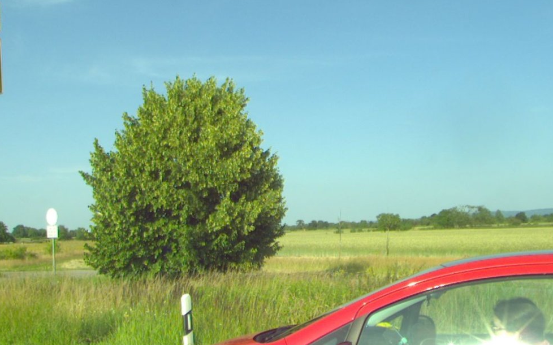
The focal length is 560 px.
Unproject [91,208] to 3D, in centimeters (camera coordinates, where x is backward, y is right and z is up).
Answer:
(-1838, -628, -115)

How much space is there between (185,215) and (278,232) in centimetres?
367

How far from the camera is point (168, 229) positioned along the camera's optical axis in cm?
1717

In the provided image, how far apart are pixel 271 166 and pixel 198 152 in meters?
3.26

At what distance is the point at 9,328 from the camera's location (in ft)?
26.9

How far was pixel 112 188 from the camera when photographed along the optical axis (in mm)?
17046

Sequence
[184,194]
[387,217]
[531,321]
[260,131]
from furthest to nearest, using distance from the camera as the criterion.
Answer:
1. [387,217]
2. [260,131]
3. [184,194]
4. [531,321]

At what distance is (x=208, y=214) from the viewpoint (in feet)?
57.6

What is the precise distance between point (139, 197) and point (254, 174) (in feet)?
13.9

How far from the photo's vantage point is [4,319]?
8.75 m

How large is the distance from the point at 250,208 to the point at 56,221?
306 inches

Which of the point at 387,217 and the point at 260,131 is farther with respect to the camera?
the point at 387,217

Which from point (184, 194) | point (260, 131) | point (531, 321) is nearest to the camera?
point (531, 321)

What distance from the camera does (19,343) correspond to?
7.53 metres

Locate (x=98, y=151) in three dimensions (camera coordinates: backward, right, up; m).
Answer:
(-18.04, -5.87, 0.70)

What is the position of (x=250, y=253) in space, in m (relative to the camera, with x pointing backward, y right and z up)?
(-18.05, -0.88, -2.53)

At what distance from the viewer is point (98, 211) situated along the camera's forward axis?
17188 mm

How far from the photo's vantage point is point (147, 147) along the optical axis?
17443 millimetres

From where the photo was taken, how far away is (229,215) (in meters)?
17.2

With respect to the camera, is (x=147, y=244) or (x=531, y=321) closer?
(x=531, y=321)

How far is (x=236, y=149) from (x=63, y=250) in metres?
62.8

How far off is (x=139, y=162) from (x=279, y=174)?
5359 millimetres

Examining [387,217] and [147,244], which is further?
[387,217]
